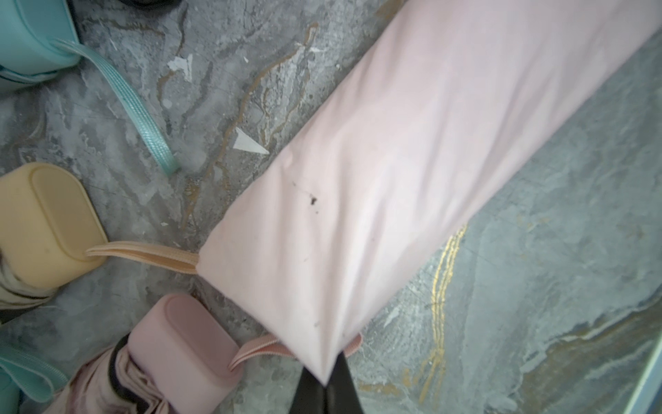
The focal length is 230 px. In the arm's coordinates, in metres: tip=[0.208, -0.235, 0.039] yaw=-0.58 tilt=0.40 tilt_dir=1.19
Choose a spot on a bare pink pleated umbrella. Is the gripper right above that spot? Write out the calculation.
Bare pink pleated umbrella: pixel (168, 358)
Where the gripper would land: (329, 310)
Error right in the image ≈ -0.069 m
Error up in the image ≈ -0.009 m
Image right, in the arm's axes = (cos(yaw), sin(yaw)) = (cos(-0.58), sin(-0.58)) = (0.836, -0.548)
Image up, in the arm's axes = (-sin(yaw), cos(yaw)) = (0.548, 0.836)
Move = error right × image right + error up × image up = -0.069 × (0.836, -0.548) + (-0.009) × (0.548, 0.836) = (-0.063, 0.030) m
New position = tip + move = (0.208, -0.235) + (-0.063, 0.030) = (0.145, -0.205) m
Length of the move = √((-0.063)² + 0.030²) = 0.070 m
Lined up (within 0.02 m)? 0.070 ≥ 0.02, so no
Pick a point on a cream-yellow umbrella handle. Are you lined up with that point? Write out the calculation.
Cream-yellow umbrella handle: pixel (50, 222)
Where the gripper would land: (329, 310)
Error right in the image ≈ -0.122 m
Error up in the image ≈ 0.046 m
Image right, in the arm's axes = (cos(yaw), sin(yaw)) = (cos(-0.58), sin(-0.58)) = (0.836, -0.548)
Image up, in the arm's axes = (-sin(yaw), cos(yaw)) = (0.548, 0.836)
Move = error right × image right + error up × image up = -0.122 × (0.836, -0.548) + 0.046 × (0.548, 0.836) = (-0.077, 0.105) m
New position = tip + move = (0.208, -0.235) + (-0.077, 0.105) = (0.131, -0.130) m
Length of the move = √((-0.077)² + 0.105²) = 0.130 m
Lined up (within 0.02 m)? 0.130 ≥ 0.02, so no
